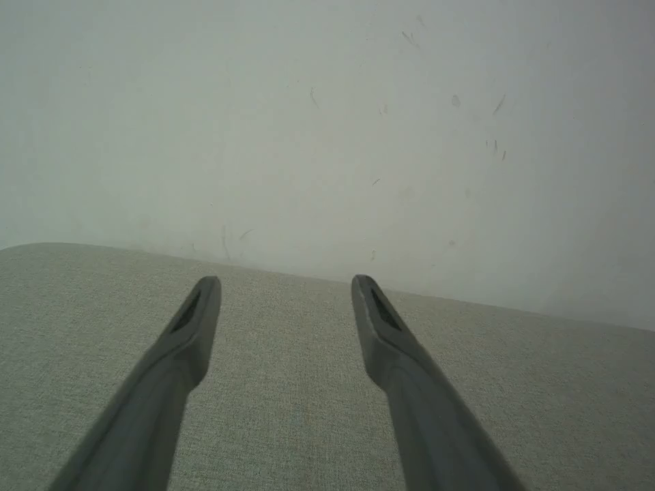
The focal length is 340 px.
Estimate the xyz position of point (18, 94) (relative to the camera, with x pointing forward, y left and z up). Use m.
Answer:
(0.441, 0.457, 0.225)

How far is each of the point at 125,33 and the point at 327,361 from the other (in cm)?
48.4

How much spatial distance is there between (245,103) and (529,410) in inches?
18.45

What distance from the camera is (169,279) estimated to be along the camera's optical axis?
0.370 metres

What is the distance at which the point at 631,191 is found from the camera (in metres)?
0.545

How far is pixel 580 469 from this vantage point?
0.761 feet

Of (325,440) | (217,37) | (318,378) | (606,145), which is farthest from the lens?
(606,145)

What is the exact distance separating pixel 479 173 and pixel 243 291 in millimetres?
389

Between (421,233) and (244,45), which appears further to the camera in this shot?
(421,233)

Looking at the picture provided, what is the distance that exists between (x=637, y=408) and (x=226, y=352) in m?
0.345

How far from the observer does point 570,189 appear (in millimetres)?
539

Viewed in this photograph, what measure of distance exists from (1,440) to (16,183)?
1.659 feet

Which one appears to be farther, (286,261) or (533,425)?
(286,261)

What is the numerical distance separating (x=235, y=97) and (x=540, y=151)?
450 millimetres

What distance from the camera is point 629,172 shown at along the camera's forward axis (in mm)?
530

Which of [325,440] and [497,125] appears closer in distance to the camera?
[325,440]

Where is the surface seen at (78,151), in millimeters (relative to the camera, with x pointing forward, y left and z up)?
(486, 389, 147)

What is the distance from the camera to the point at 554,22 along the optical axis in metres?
0.433

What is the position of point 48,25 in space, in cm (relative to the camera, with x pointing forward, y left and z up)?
(40.3, 37.7, 30.0)

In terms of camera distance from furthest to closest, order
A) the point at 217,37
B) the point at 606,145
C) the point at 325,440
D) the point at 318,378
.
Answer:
the point at 606,145
the point at 217,37
the point at 318,378
the point at 325,440

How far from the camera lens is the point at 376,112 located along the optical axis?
18.77 inches

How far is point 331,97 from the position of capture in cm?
46.5

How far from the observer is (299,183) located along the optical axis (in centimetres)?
52.1
